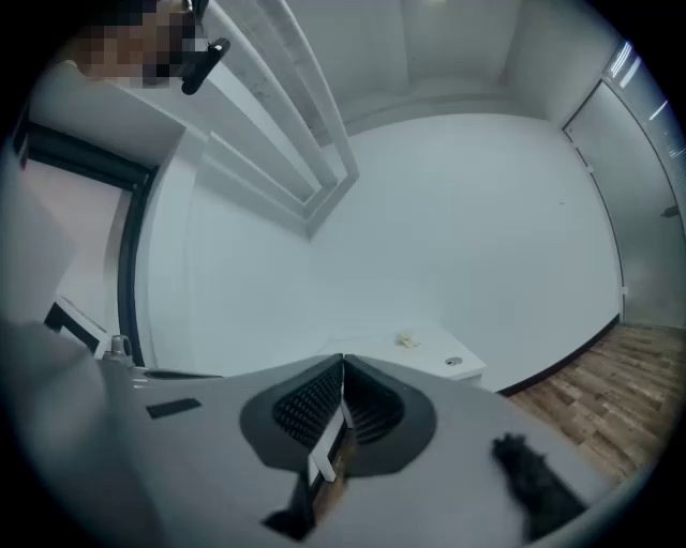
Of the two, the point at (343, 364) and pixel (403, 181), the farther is pixel (403, 181).
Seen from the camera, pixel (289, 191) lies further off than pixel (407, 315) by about 159 mm.
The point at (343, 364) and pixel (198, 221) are 681 mm apart.
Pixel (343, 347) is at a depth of 965 mm.
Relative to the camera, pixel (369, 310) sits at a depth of 1079 mm.
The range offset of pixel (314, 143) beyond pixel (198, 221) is 381 mm.
